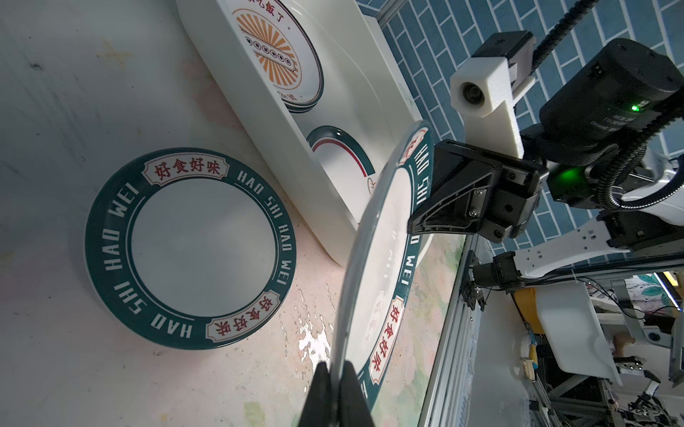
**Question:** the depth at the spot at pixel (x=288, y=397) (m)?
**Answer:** 0.256 meters.

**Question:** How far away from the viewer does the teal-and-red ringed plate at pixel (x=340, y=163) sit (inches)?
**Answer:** 15.6 inches.

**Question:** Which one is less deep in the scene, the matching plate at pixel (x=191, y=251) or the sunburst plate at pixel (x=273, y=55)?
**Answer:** The matching plate.

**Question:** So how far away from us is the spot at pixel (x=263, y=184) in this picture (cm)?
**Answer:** 28.6 centimeters.

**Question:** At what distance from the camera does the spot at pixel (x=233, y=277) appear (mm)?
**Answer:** 247 millimeters.

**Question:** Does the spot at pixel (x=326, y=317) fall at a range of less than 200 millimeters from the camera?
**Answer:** No.

